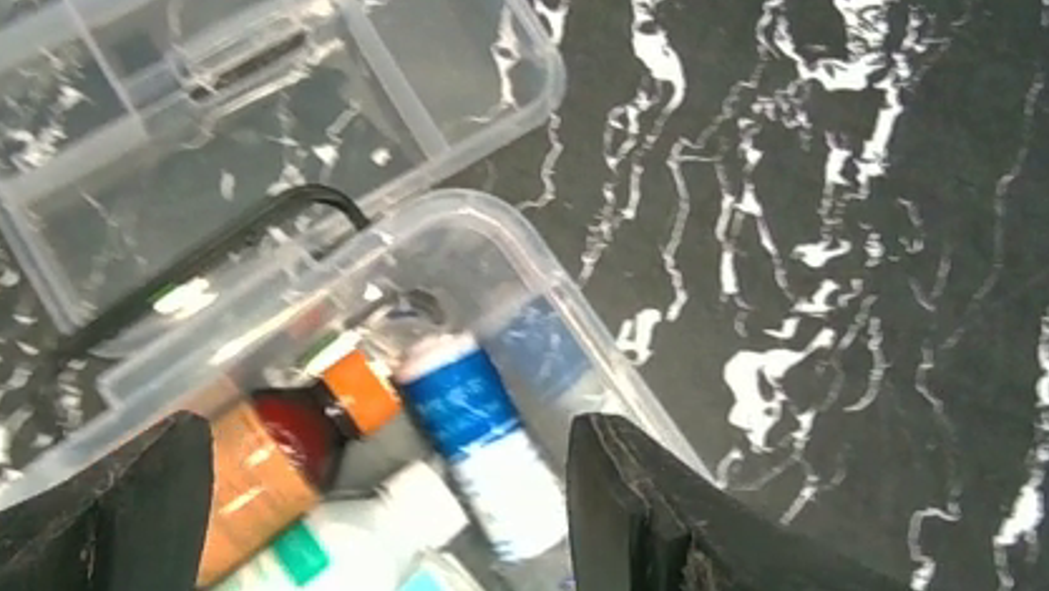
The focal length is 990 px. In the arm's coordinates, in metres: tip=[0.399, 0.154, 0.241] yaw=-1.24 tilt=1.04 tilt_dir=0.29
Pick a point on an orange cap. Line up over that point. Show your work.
Orange cap: pixel (358, 386)
Where the gripper would land: (355, 456)
Error right in the image ≈ -0.001 m
Error up in the image ≈ 0.022 m
Image right, in the arm's axes = (cos(yaw), sin(yaw)) = (cos(-1.24), sin(-1.24)) = (0.325, -0.946)
Image up, in the arm's axes = (-sin(yaw), cos(yaw)) = (0.946, 0.325)
Move = error right · image right + error up · image up = -0.001 · (0.325, -0.946) + 0.022 · (0.946, 0.325) = (0.020, 0.008) m
Target = tip + move = (0.399, 0.154) + (0.020, 0.008) = (0.419, 0.162) m
Distance to move = √(0.020² + 0.008²) = 0.022 m
Lined up before the move (within 0.02 m)? 0.022 ≥ 0.02, so no
